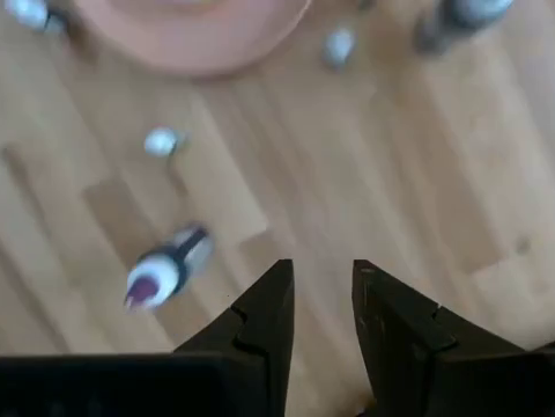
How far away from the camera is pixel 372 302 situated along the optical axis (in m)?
0.082

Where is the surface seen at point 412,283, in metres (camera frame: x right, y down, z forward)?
(0.109, 0.060, 0.299)

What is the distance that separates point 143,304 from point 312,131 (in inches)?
6.78

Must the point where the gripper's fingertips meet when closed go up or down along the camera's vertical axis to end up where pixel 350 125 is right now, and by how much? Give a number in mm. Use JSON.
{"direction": "up", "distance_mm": 83}

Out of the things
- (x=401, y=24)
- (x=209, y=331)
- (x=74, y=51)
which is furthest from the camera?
(x=74, y=51)

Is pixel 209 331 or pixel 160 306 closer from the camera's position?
pixel 209 331

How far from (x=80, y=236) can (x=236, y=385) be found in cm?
32.3

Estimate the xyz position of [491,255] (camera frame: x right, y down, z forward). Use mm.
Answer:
(170, 37, 290)

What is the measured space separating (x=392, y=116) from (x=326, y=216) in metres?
0.092

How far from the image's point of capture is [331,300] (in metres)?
0.308

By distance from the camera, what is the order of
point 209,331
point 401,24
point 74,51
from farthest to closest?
point 74,51 > point 401,24 > point 209,331

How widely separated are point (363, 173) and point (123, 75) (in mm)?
205

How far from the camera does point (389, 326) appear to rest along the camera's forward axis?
0.074 meters

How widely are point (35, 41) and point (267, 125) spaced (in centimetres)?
19.6

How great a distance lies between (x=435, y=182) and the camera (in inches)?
11.30

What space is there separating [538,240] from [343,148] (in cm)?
16.9

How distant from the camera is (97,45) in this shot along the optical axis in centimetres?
29.8

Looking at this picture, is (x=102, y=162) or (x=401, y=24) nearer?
(x=401, y=24)

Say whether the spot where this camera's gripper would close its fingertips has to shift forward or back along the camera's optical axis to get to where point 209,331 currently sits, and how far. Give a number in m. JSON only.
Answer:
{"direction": "back", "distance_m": 0.043}

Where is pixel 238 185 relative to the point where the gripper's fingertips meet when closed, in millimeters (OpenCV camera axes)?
(-45, -37, 195)

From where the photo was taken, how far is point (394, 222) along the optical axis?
11.59 inches

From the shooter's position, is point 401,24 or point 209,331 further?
point 401,24

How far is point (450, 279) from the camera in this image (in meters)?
0.296

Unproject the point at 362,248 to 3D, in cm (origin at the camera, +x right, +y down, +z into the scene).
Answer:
(6.9, 3.2, 30.0)

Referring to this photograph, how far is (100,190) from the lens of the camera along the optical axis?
0.314 metres

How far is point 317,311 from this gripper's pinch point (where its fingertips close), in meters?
0.213

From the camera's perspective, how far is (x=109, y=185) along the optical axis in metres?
0.313
